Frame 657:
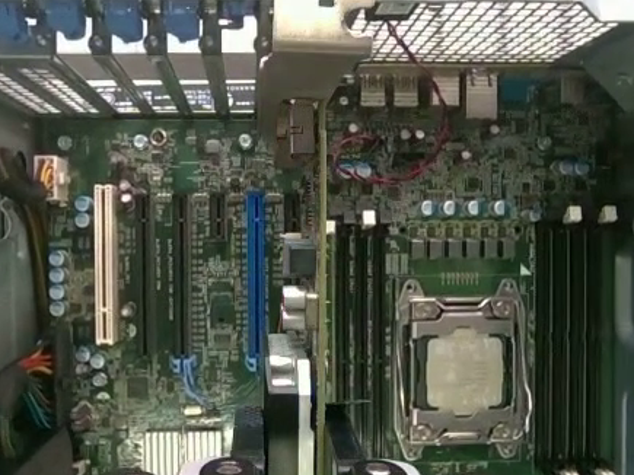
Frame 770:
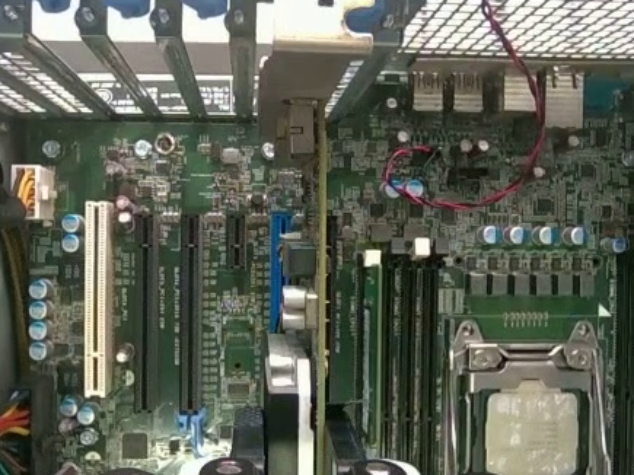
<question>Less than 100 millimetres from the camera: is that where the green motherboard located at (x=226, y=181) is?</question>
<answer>no</answer>
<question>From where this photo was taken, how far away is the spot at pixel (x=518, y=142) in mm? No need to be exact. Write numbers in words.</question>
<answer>two hundred seventy-six millimetres</answer>
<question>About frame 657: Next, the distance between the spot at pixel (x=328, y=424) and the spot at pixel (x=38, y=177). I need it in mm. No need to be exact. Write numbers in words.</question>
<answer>two hundred thirteen millimetres</answer>
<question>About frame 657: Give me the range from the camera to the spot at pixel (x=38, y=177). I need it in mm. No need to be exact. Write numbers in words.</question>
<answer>two hundred seventy-nine millimetres</answer>
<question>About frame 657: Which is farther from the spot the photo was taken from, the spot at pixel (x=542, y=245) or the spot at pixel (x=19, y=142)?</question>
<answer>the spot at pixel (x=542, y=245)</answer>
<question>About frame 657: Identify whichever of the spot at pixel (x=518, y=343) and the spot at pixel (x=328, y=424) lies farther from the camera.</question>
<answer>the spot at pixel (x=518, y=343)</answer>
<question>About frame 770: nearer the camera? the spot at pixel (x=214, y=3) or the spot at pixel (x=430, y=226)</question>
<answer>the spot at pixel (x=214, y=3)</answer>
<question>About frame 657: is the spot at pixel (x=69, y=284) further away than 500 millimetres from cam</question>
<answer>no</answer>
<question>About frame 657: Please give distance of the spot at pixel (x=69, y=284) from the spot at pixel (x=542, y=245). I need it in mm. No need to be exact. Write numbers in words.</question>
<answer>two hundred sixty-six millimetres</answer>
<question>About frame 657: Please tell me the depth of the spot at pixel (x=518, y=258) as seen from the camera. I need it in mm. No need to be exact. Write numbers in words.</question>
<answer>three hundred thirty-seven millimetres</answer>
